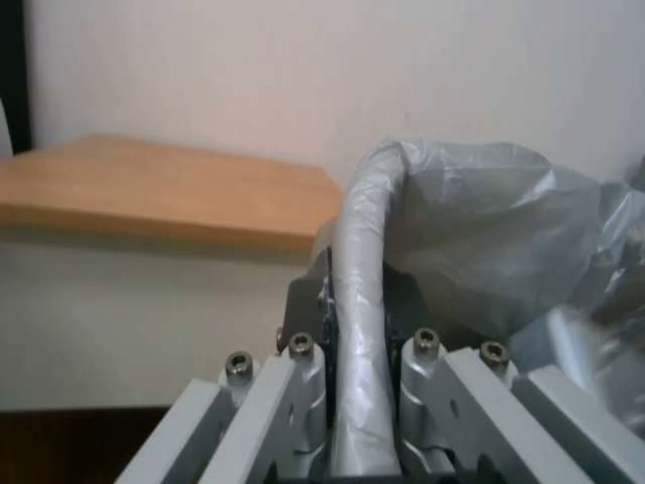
1. The point at (162, 122) — depth? No need to be exact. Spell it out.
fifty-seven centimetres
2. Estimate how far the point at (207, 126) lies from the point at (254, 312) in the physical scene. No need to be exact. Spell it out.
thirty-six centimetres
3. Quick one: the point at (254, 312) or the point at (551, 66), which is farther out from the camera?
the point at (551, 66)
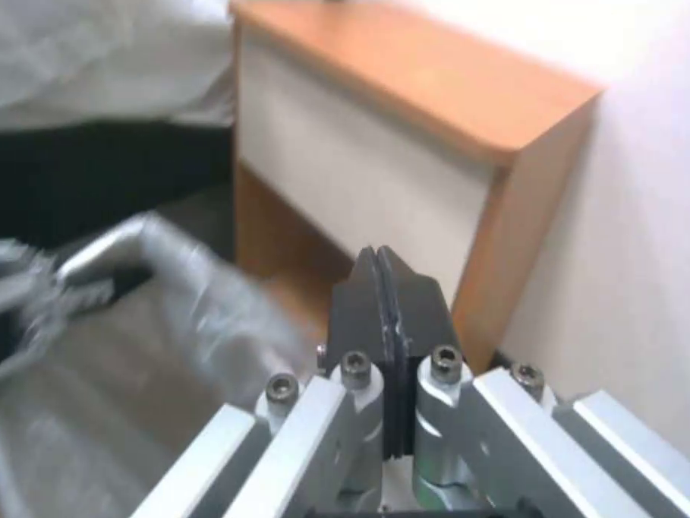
4. The point at (187, 28) — depth? No need to be exact. Spell it out.
fifty centimetres
5. Estimate how far the point at (222, 40) lies from the point at (296, 112) in the physical scene. No need to be exact. Spell it out.
eighteen centimetres
6. Quick one: the point at (551, 257) or the point at (428, 39), which is farther out from the camera?
the point at (551, 257)
